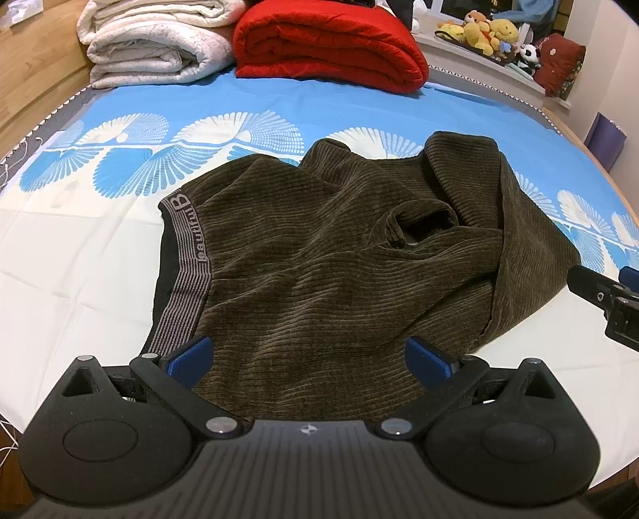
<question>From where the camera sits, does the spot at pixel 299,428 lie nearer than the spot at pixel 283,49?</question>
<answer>Yes.</answer>
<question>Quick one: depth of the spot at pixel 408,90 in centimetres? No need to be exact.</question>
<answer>~74 cm.</answer>
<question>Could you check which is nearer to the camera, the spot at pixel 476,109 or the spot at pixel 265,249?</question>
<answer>The spot at pixel 265,249.</answer>
